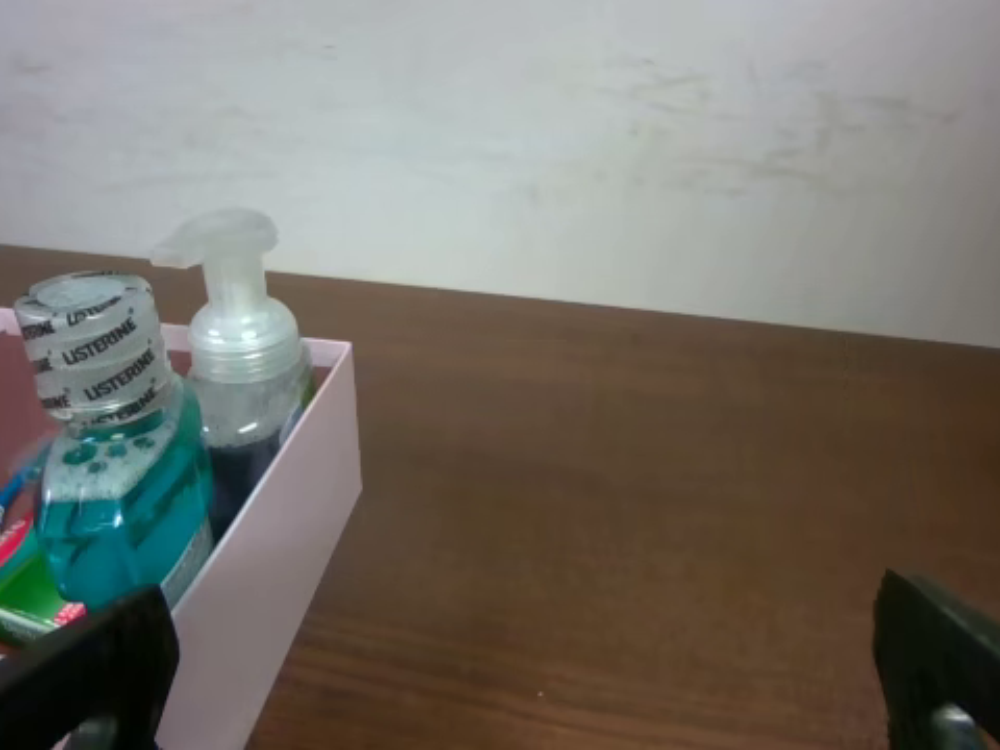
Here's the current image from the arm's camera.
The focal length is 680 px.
### Measure how far the mouthwash bottle @ (119,469) is from the gripper's fingertips.
Approx. 125mm.

### How far are the pincers' tips from the container @ (288,544)?
Approx. 199mm.

